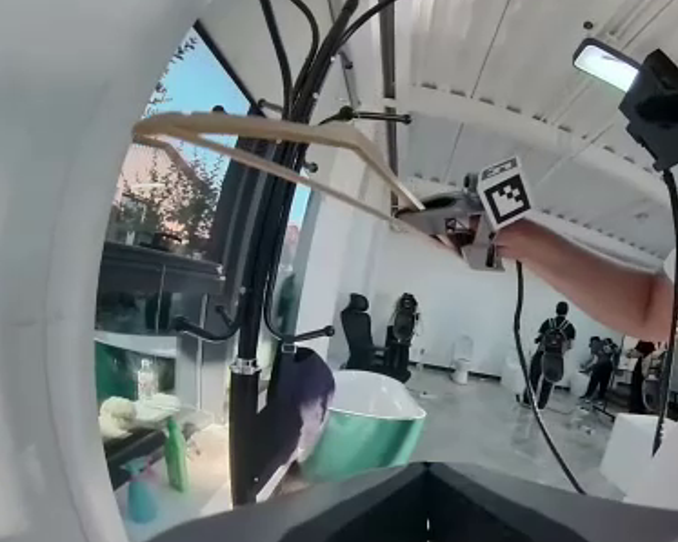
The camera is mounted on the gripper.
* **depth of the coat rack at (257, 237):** 0.4 m
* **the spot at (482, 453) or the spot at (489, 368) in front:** the spot at (482, 453)
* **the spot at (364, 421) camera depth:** 1.0 m
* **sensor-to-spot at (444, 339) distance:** 4.2 m
